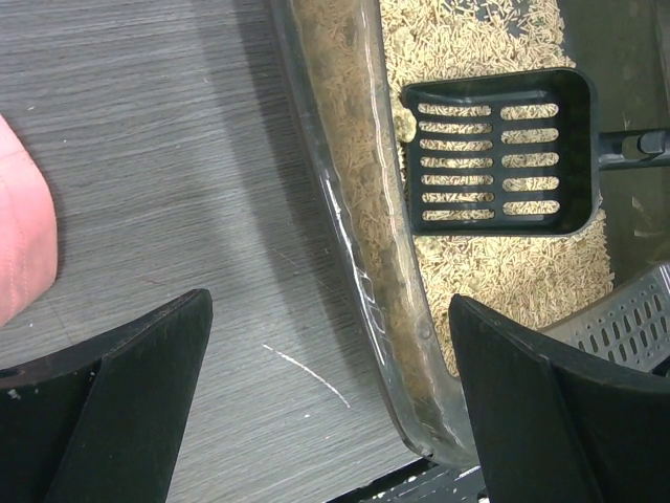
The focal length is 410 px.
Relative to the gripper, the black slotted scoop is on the right.
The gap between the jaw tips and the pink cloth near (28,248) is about sixteen centimetres.
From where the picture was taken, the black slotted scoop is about twenty-seven centimetres away.
